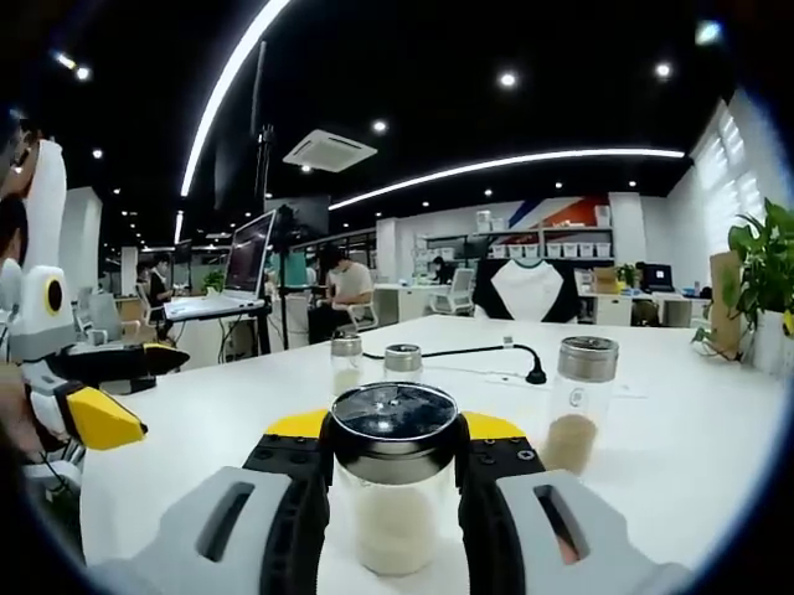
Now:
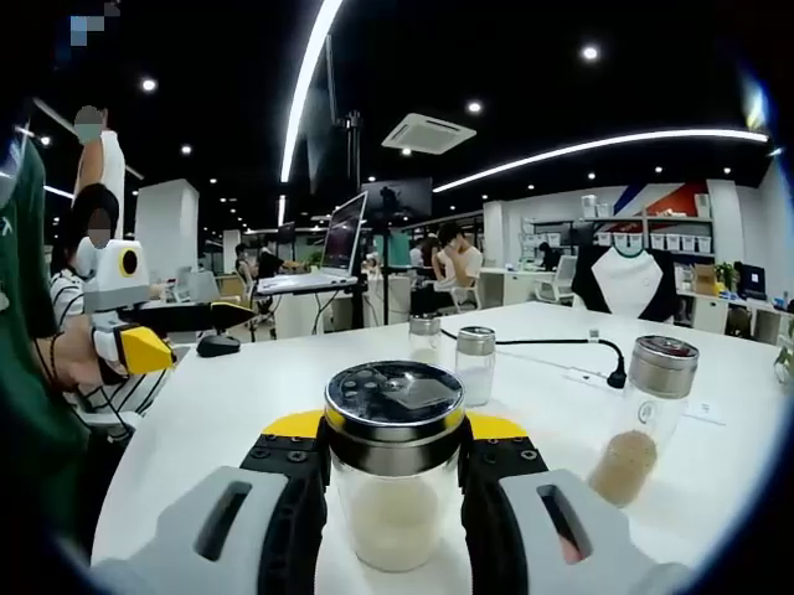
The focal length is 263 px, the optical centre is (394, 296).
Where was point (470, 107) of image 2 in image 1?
[375, 126]
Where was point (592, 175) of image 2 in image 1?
[489, 192]
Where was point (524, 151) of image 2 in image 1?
[422, 170]
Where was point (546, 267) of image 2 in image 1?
[440, 280]
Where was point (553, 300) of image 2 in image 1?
[450, 312]
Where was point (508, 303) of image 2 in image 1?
[405, 317]
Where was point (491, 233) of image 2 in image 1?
[384, 250]
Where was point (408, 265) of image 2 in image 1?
[305, 285]
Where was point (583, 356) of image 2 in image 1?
[500, 361]
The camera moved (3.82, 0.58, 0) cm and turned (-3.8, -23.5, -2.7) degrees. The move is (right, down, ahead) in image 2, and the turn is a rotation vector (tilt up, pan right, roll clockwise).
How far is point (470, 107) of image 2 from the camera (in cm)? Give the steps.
Same point in image 1: (375, 126)
Lens distortion: too large to triangulate
Depth by eye ≈ 212.8 cm
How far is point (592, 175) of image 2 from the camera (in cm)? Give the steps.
Same point in image 1: (489, 192)
Lens distortion: too large to triangulate
Depth by eye ≈ 343.0 cm
